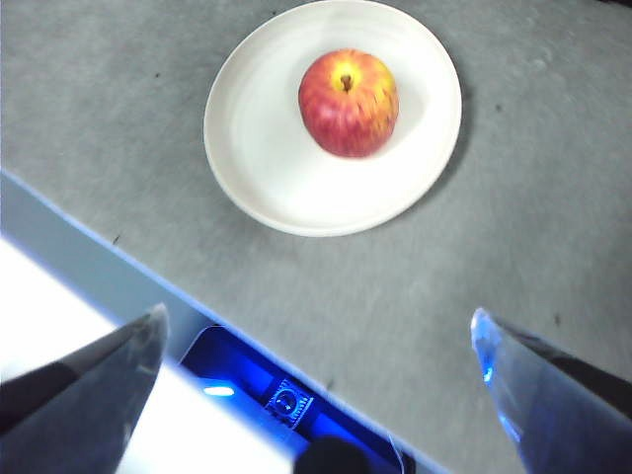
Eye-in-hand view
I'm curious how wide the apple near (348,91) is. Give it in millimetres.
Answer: Roughly 66 millimetres.
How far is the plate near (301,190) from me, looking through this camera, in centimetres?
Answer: Roughly 35.4 centimetres.
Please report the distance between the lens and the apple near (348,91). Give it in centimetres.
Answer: Roughly 29.9 centimetres.
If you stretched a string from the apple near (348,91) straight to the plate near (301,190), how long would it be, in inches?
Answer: Roughly 3.5 inches.
